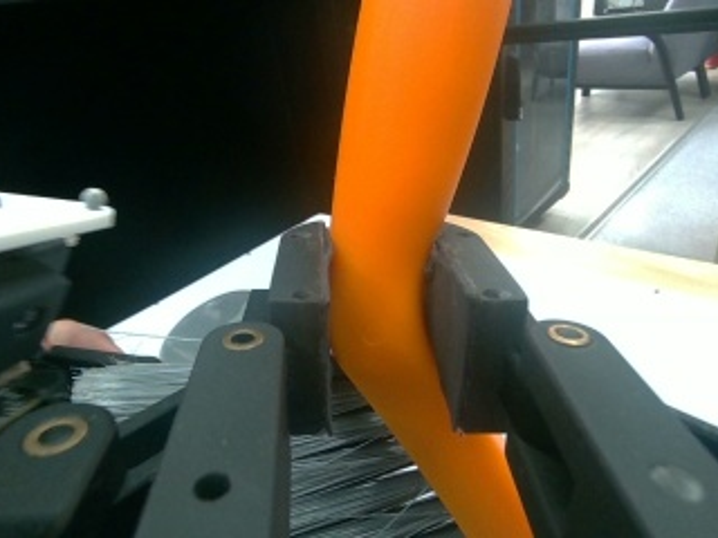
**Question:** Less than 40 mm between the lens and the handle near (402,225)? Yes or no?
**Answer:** No

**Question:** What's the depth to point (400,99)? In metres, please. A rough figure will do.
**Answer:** 0.08 m

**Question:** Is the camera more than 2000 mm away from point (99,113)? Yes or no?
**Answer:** No

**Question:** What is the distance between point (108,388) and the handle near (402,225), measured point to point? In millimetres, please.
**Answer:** 118 mm

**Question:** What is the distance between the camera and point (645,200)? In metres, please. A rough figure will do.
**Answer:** 2.05 m

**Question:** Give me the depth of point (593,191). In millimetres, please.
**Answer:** 2182 mm

